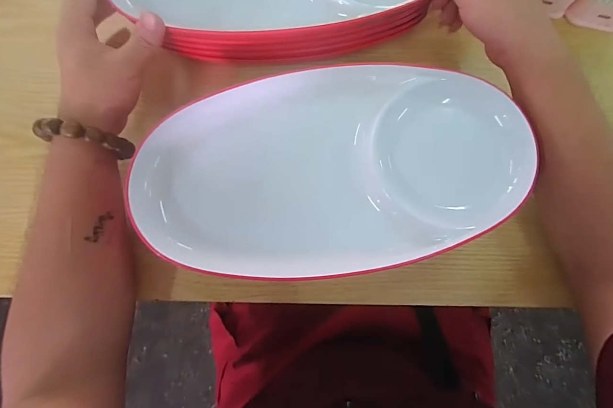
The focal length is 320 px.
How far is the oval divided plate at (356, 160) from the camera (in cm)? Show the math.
Endpoints: (128, 210), (536, 144)
Actual size ≈ 37.5 cm
Size in the image = √((536 − 128)² + (210 − 144)²) = 413 px
Distance = focal length × actual size ÷ size in the image = 320 × 37.5 ÷ 413 = 29.1 cm
